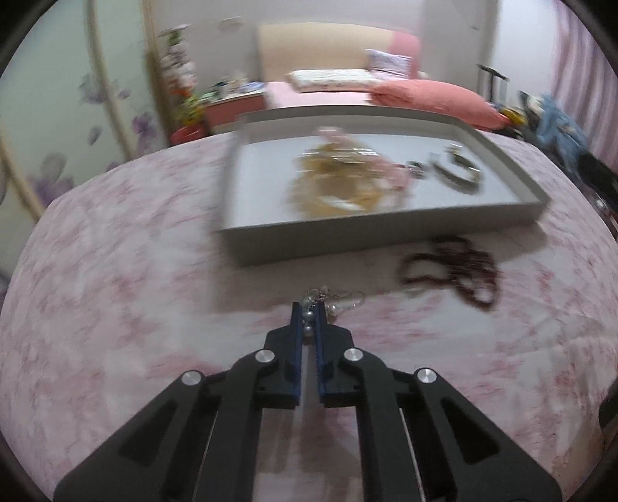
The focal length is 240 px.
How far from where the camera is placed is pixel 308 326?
0.12 m

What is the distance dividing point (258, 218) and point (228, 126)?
5.900 ft

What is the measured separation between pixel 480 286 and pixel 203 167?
0.28 meters

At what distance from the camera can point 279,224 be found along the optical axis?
119mm

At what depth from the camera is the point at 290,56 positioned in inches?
57.02

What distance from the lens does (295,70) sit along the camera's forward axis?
1551mm

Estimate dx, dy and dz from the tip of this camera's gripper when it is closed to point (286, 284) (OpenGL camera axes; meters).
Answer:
(-0.013, 0.015, -0.010)

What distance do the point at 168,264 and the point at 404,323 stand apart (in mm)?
161

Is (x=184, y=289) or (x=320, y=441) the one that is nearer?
(x=320, y=441)

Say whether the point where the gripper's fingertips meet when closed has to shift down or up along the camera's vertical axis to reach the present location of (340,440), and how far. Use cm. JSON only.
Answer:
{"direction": "down", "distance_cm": 5.4}

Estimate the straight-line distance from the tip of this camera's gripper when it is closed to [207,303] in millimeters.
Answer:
61

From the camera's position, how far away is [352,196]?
0.503ft

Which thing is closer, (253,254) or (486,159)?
(253,254)

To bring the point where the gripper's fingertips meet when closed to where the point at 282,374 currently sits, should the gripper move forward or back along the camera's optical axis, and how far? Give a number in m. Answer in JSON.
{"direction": "back", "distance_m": 0.063}

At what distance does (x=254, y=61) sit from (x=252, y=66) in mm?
44

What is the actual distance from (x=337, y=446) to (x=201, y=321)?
100 mm

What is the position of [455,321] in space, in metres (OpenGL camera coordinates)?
(0.089, -0.042, -0.120)

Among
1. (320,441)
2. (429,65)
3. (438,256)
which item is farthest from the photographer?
(429,65)

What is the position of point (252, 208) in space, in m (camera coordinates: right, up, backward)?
(-0.044, 0.035, -0.183)

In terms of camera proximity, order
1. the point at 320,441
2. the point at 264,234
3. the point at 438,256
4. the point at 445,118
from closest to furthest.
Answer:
1. the point at 320,441
2. the point at 264,234
3. the point at 438,256
4. the point at 445,118

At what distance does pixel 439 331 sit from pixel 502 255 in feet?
0.33

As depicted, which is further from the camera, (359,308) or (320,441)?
(359,308)

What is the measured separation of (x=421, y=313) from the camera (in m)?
0.12

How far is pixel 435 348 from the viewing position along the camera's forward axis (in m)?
0.11

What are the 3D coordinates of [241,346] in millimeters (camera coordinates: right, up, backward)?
(-35, -50, -117)

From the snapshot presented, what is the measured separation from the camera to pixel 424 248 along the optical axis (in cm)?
15.2

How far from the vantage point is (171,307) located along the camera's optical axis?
130 mm
